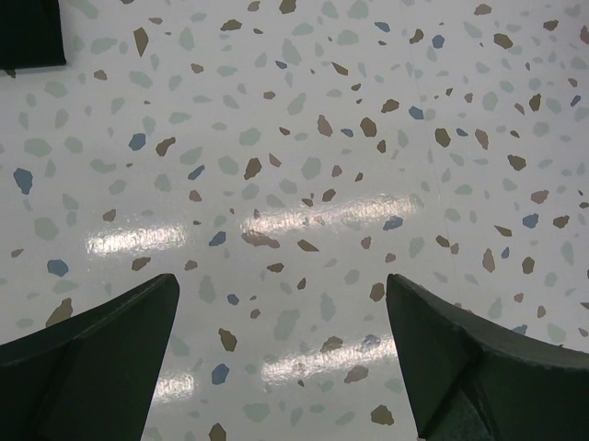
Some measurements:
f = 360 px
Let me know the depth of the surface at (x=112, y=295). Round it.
27 cm.
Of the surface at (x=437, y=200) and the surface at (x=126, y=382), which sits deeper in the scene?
The surface at (x=437, y=200).
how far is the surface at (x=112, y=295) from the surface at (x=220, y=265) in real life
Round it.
8 cm.
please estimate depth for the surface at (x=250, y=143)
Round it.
30 cm.
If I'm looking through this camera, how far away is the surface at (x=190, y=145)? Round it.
30 cm.
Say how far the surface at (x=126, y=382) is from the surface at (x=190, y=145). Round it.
23 cm.
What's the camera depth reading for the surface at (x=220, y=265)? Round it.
28 cm.
